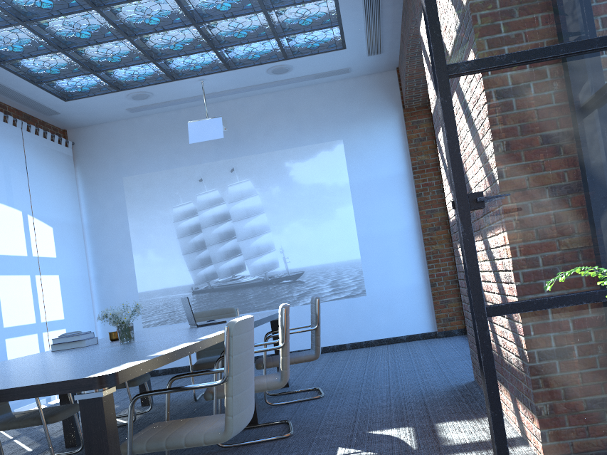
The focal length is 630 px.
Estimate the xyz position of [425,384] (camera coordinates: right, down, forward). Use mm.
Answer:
(1089, 1407, 5571)

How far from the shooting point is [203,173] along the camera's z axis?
9.71 m

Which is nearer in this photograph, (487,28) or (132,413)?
(487,28)

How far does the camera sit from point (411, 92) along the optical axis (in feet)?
29.0

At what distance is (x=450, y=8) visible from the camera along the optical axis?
221cm

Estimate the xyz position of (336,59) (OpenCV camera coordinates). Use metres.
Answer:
(0.45, -2.27, 8.65)

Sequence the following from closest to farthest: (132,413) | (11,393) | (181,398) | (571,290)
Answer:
1. (571,290)
2. (11,393)
3. (132,413)
4. (181,398)

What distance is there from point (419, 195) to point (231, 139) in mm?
2964

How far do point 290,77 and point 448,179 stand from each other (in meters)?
4.55

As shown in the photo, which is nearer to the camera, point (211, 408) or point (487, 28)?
point (487, 28)

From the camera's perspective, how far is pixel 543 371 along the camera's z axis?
6.82 ft

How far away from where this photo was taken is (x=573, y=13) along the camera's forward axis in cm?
215

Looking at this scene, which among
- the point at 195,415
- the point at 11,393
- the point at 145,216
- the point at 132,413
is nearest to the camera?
the point at 11,393

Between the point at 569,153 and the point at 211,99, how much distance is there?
7968mm

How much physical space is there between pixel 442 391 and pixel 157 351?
2790 mm

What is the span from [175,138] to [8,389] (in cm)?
768

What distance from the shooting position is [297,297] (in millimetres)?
9394

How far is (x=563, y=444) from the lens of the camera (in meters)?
2.05

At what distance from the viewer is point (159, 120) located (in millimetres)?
9870

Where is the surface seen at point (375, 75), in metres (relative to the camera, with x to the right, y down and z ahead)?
(1.07, -2.27, 9.49)

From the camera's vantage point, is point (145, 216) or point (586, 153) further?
point (145, 216)

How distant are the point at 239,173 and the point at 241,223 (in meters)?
0.77

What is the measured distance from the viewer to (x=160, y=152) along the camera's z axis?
983 cm
